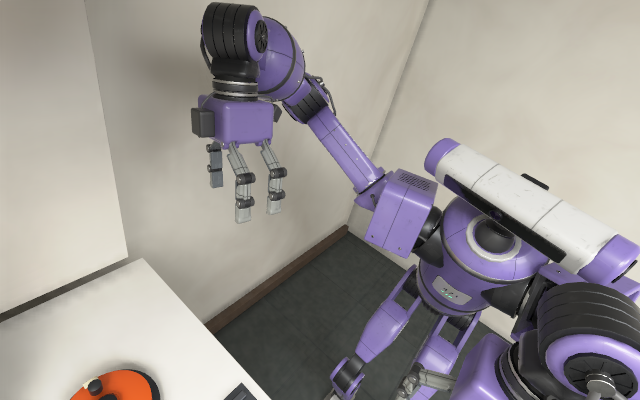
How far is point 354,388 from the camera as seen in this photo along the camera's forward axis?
1049 millimetres

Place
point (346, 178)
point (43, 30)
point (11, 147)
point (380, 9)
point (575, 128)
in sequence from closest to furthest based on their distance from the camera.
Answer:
point (43, 30) → point (11, 147) → point (380, 9) → point (575, 128) → point (346, 178)

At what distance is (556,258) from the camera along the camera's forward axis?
46.8 cm

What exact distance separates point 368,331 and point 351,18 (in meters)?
1.170

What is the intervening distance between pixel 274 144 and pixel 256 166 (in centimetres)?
11.4

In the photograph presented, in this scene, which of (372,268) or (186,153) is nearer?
(186,153)

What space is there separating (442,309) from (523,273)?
1.203 ft

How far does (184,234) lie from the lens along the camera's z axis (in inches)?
43.38

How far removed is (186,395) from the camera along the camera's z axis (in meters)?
0.552

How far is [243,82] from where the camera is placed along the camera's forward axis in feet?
1.382

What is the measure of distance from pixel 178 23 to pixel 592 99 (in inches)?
65.23

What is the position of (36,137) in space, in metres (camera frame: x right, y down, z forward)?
(-0.434, -0.096, 0.474)

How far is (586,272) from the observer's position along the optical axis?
1.440ft

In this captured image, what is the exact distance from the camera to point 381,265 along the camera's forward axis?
2.265 metres

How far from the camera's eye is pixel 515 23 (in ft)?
4.707

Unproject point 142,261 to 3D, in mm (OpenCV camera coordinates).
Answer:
(-432, 150, 753)

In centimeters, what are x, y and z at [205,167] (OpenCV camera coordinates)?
(-37.5, -10.6, 101.5)

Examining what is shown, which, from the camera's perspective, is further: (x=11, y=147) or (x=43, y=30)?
(x=11, y=147)

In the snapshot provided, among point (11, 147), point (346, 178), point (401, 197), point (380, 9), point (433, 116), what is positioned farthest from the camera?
point (346, 178)

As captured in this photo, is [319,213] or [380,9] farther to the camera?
[319,213]

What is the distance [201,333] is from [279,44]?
1.887 feet

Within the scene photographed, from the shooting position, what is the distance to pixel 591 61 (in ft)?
4.344

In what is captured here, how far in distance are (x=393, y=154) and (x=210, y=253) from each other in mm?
1308
